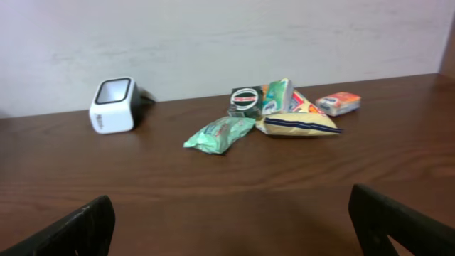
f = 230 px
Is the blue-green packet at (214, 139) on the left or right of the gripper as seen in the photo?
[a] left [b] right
a

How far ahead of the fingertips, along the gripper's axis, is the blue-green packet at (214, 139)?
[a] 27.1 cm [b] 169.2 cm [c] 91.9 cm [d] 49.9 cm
a

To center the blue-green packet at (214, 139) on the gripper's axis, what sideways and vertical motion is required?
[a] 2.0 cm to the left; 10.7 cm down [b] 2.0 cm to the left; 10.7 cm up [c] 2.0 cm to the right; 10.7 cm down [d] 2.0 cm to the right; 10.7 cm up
a

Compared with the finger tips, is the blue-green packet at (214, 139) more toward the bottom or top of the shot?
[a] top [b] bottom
a

